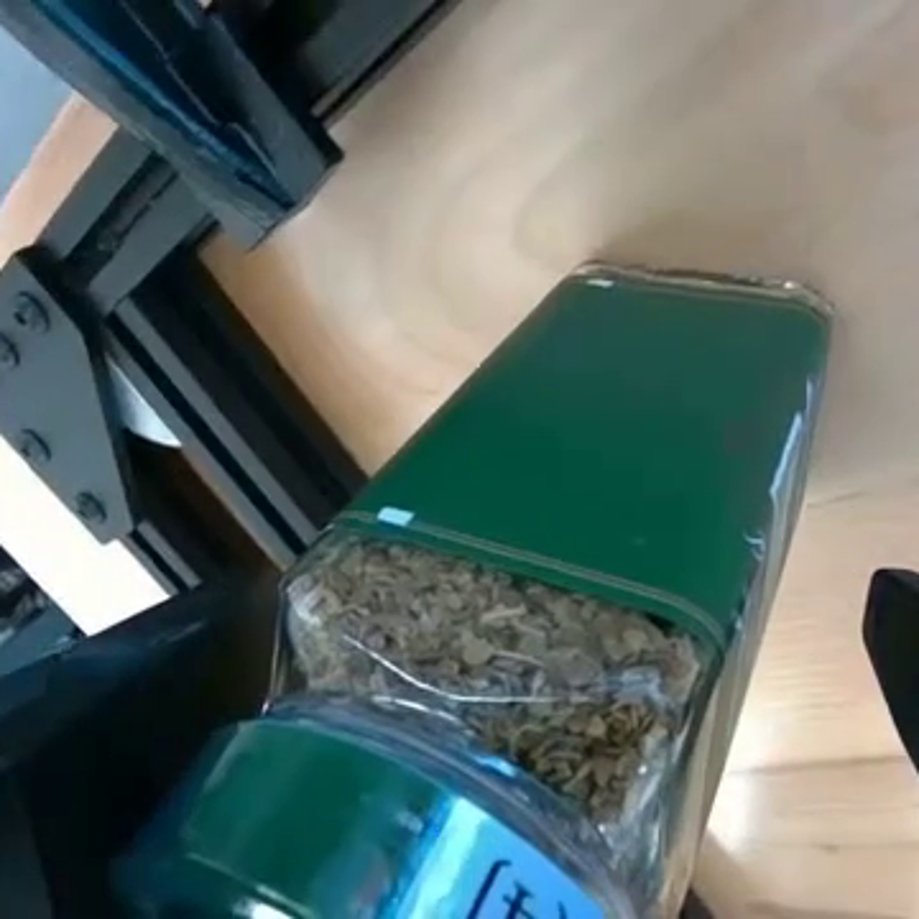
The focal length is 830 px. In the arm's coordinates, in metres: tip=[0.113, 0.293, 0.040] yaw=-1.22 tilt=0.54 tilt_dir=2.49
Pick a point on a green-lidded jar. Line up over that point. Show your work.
Green-lidded jar: at (534, 585)
Going straight down, the gripper lands at: (679, 420)
Error right in the image ≈ 0.004 m
Error up in the image ≈ 0.024 m, ignoring height (the point only appears below the landing spot because of the viewpoint)
Image right, in the arm's axes = (cos(yaw), sin(yaw)) = (cos(-1.22), sin(-1.22)) = (0.344, -0.939)
Image up, in the arm's axes = (-sin(yaw), cos(yaw)) = (0.939, 0.344)
Move = error right × image right + error up × image up = 0.004 × (0.344, -0.939) + 0.024 × (0.939, 0.344) = (0.024, 0.004) m
Goal = tip + move = (0.113, 0.293) + (0.024, 0.004) = (0.137, 0.297) m
Length of the move = √(0.024² + 0.004²) = 0.024 m
Lined up already (within 0.02 m)? 0.024 ≥ 0.02, so no
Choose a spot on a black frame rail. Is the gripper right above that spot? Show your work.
Black frame rail: at (220, 80)
Going straight down, the gripper lands at: (679, 420)
Error right in the image ≈ -0.067 m
Error up in the image ≈ 0.055 m
Image right, in the arm's axes = (cos(yaw), sin(yaw)) = (cos(-1.22), sin(-1.22)) = (0.344, -0.939)
Image up, in the arm's axes = (-sin(yaw), cos(yaw)) = (0.939, 0.344)
Move = error right × image right + error up × image up = -0.067 × (0.344, -0.939) + 0.055 × (0.939, 0.344) = (0.029, 0.082) m
Goal = tip + move = (0.113, 0.293) + (0.029, 0.082) = (0.142, 0.375) m
Length of the move = √(0.029² + 0.082²) = 0.087 m
Lined up (within 0.02 m)? 0.087 ≥ 0.02, so no
